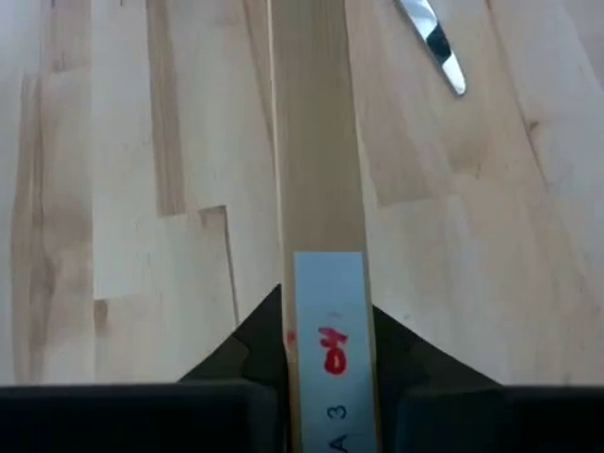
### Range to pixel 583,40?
25 cm

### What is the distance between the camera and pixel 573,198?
22 cm

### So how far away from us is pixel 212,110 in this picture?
26 cm

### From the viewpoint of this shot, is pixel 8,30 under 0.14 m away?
no

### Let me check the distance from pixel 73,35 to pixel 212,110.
14 cm

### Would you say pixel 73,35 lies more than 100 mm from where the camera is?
yes

